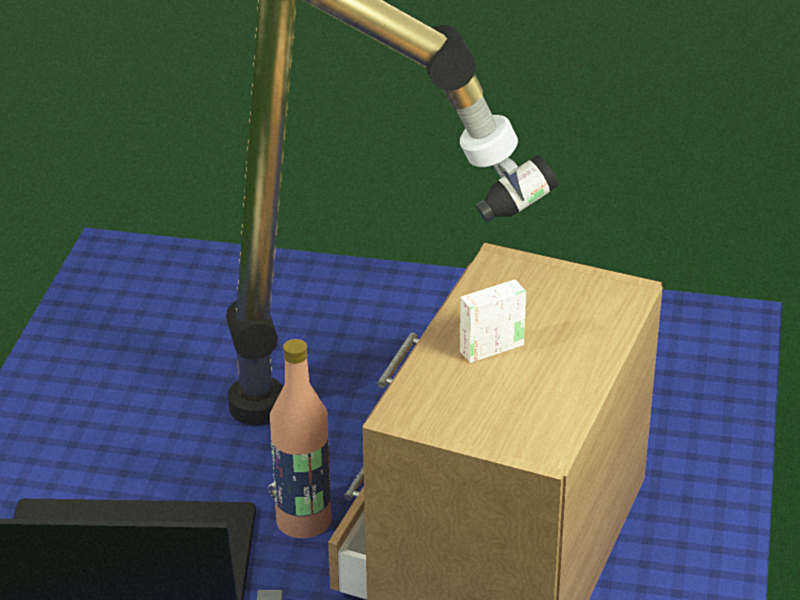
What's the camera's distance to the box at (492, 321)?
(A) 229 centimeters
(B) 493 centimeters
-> (A) 229 centimeters
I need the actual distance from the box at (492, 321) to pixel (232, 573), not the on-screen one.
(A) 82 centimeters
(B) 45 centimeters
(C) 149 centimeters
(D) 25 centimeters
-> (B) 45 centimeters
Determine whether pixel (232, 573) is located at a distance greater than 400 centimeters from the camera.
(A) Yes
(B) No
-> (B) No
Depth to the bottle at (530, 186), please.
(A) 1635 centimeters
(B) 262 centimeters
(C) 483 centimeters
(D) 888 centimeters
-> (B) 262 centimeters
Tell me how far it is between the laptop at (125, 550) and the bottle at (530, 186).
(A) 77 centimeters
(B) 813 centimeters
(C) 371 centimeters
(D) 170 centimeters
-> (A) 77 centimeters
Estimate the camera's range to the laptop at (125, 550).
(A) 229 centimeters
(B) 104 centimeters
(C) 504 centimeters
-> (A) 229 centimeters
